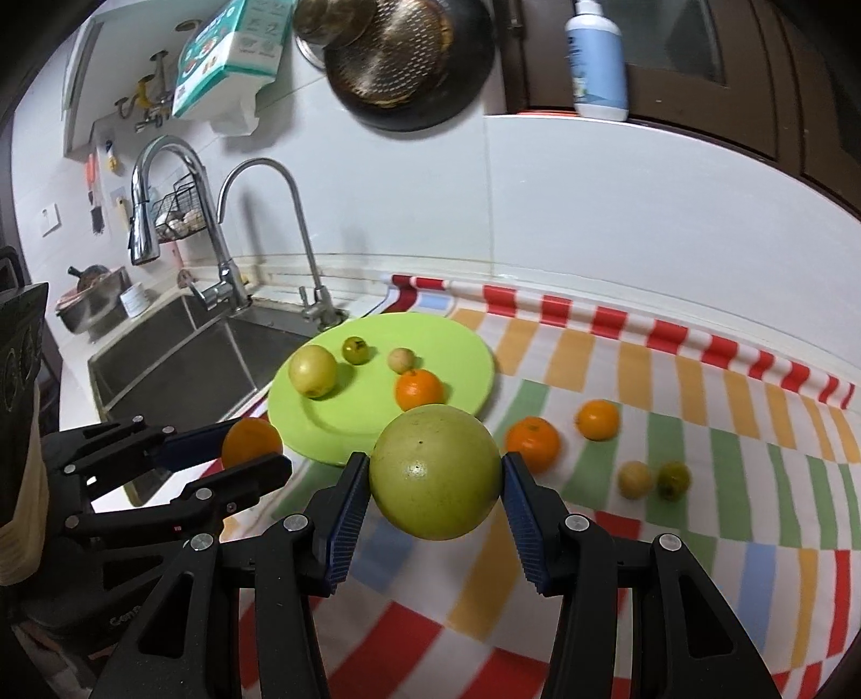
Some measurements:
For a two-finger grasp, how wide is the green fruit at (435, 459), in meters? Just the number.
0.046
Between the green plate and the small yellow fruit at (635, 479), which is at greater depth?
green plate
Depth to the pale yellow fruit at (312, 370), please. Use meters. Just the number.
0.290
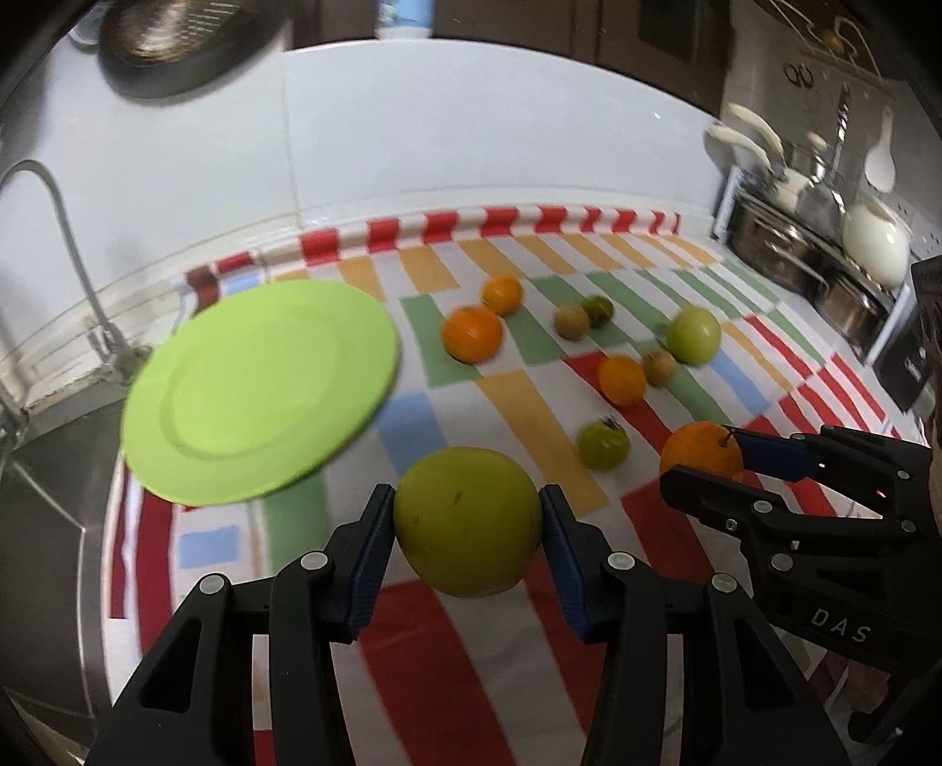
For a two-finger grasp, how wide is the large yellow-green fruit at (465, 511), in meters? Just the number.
0.046
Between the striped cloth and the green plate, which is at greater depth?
green plate
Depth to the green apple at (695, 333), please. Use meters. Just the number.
0.242
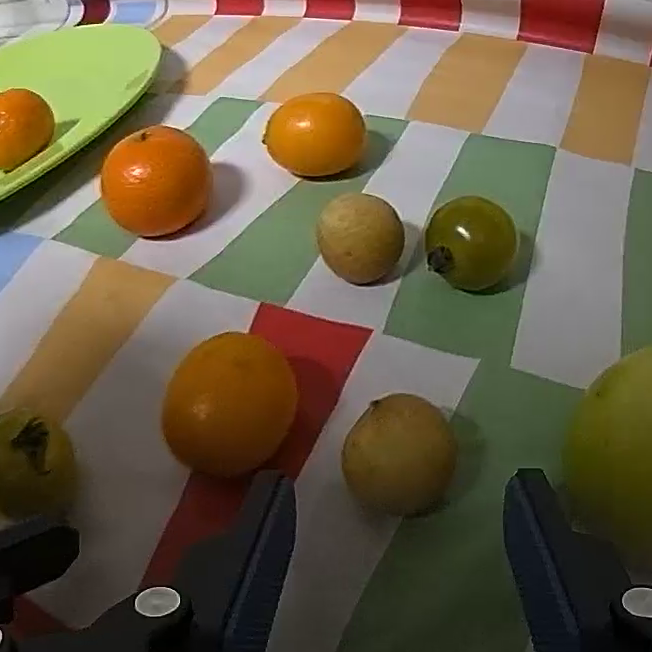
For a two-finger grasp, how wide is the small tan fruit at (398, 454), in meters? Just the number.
0.024
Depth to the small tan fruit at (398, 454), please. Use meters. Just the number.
0.128
